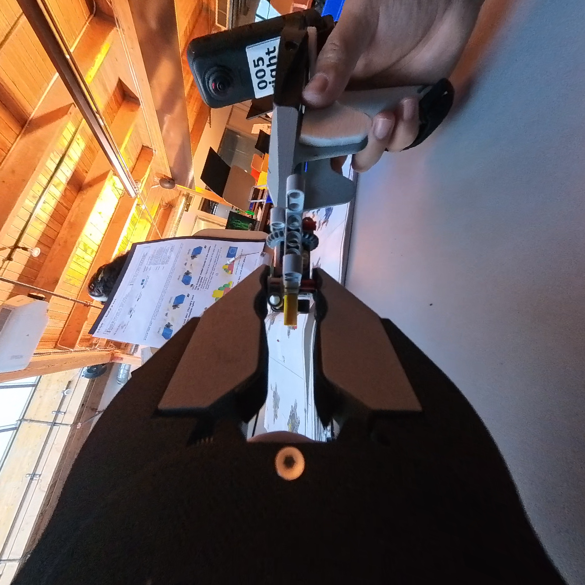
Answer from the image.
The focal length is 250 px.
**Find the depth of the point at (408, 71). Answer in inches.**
6.8 in

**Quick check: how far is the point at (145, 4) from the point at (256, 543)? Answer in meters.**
5.331 m

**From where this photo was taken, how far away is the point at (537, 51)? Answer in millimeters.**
138 mm

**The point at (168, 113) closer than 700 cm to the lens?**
Yes

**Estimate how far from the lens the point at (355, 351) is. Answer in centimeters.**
8.0 cm

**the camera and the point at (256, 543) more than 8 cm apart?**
No

